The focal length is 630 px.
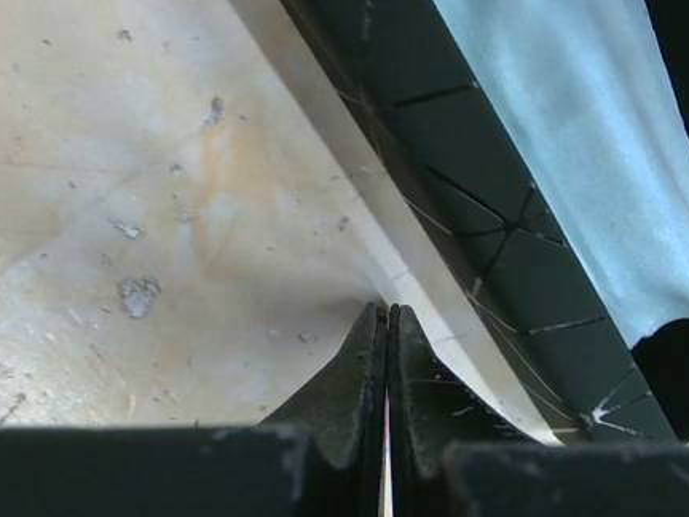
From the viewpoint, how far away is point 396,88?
116 mm

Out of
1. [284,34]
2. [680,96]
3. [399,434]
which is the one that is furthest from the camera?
[680,96]

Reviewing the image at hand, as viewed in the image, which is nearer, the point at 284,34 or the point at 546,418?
the point at 284,34

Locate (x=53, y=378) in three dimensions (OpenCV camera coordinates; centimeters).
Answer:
(-6.3, 2.6, 14.0)

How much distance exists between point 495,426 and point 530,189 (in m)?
0.059

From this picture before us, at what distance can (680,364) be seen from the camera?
163mm

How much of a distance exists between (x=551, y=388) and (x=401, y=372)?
0.055 meters

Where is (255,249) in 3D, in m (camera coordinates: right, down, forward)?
(-0.020, -0.002, 0.143)

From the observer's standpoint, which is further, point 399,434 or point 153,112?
point 153,112

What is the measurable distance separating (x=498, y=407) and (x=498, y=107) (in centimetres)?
8.0

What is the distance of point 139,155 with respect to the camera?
13.3cm

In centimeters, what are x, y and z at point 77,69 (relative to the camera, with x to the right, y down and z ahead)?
(-5.3, -3.8, 12.7)

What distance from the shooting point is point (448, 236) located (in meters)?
0.130

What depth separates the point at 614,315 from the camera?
0.159 meters

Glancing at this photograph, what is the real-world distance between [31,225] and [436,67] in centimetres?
8.8

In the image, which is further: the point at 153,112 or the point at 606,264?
the point at 606,264

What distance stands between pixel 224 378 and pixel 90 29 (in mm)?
80

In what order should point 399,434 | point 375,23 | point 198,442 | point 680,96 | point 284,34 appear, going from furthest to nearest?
point 680,96 > point 284,34 > point 375,23 > point 399,434 > point 198,442

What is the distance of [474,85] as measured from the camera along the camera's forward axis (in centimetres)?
11.7

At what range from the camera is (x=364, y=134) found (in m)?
0.135

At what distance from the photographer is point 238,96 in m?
0.135

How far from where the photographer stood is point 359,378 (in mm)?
98
